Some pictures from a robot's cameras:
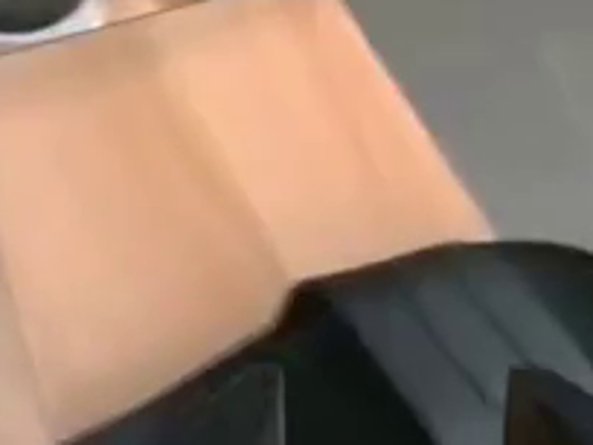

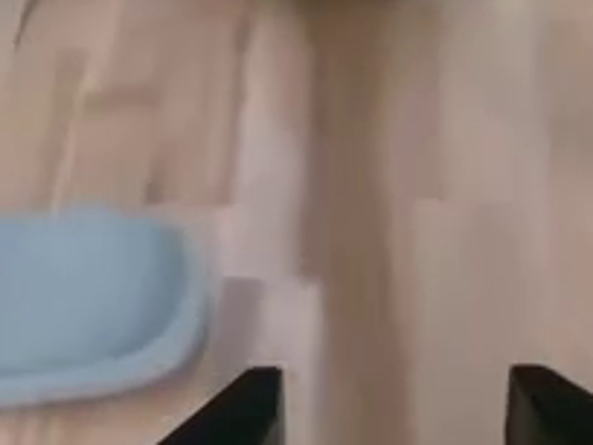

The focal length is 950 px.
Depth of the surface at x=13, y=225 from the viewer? 16.7 inches.
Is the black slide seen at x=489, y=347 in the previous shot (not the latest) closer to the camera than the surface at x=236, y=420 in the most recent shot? No.
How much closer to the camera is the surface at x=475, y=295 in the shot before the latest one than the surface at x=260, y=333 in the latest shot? 3.6 inches.
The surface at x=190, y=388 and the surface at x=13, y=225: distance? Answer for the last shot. 4.3 inches.
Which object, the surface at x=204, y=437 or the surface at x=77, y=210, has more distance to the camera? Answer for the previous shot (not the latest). The surface at x=77, y=210.
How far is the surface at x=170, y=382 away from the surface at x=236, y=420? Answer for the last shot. 12.9 inches.
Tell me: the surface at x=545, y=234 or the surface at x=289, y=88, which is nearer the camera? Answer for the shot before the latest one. The surface at x=289, y=88.
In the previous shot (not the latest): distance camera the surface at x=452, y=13 78.0 inches.
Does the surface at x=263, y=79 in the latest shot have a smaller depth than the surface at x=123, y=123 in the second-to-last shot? No.
